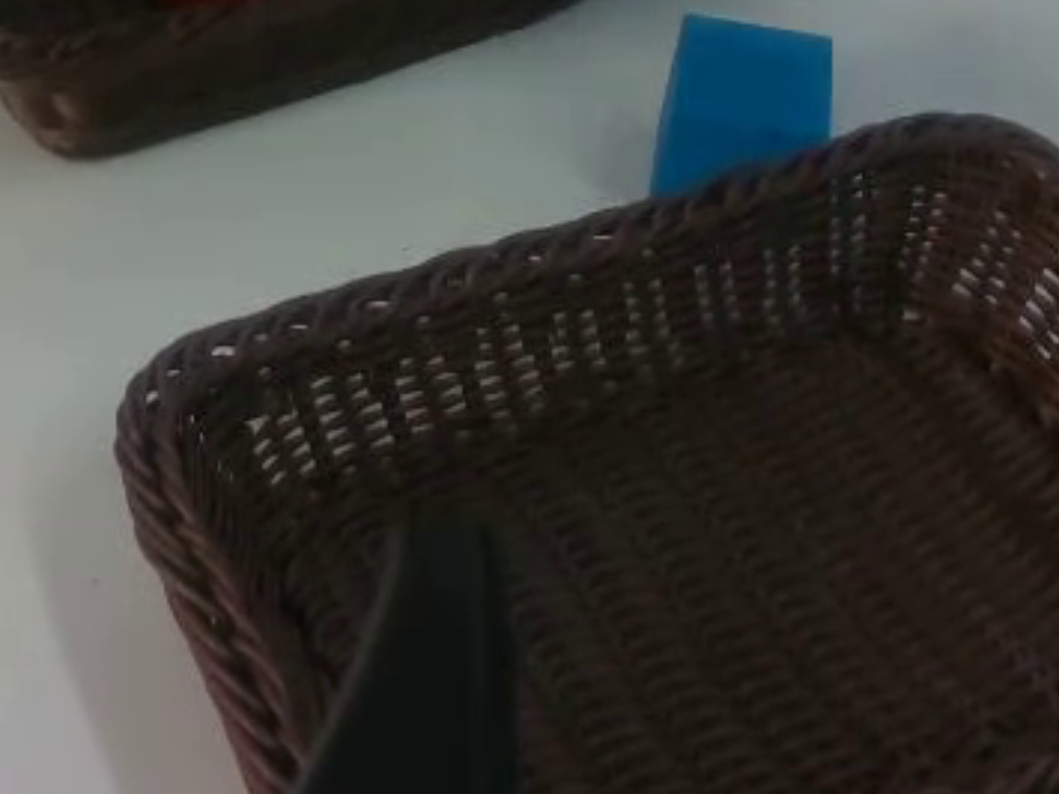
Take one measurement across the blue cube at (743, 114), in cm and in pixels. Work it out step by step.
Physical size ≈ 5.1 cm
Edge pixels: (665, 103), (831, 128)
Size in pixels = sqrt((831 - 665)^2 + (128 - 103)^2) = 168 px
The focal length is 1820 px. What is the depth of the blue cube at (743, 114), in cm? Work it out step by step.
Distance = focal length * physical size / size in pixels = 1820 * 5.1 / 168 = 55.2 cm
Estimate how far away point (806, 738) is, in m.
0.457
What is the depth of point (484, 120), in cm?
63.4
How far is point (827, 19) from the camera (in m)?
0.685
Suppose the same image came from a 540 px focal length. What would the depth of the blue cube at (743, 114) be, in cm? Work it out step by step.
Distance = focal length * physical size / size in pixels = 540 * 5.1 / 168 = 16.4 cm
